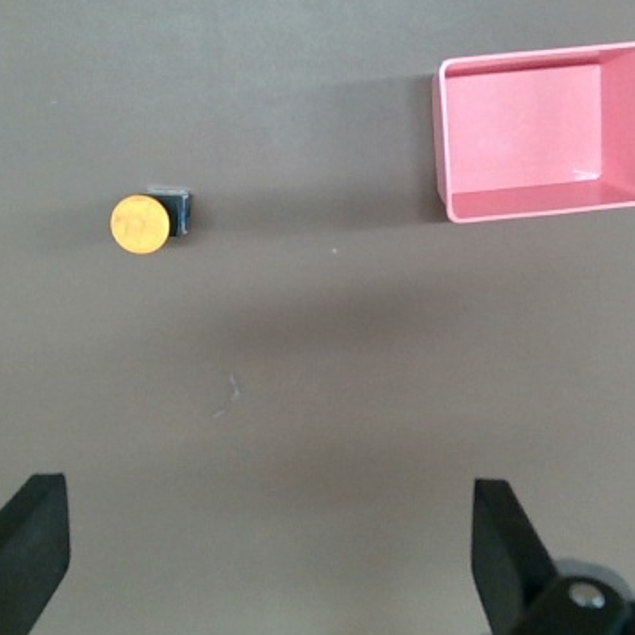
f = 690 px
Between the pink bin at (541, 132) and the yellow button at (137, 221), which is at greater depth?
the pink bin
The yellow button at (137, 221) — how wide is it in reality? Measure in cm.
Just about 4 centimeters.
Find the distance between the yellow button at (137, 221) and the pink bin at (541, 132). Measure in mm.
Roughly 306 millimeters.
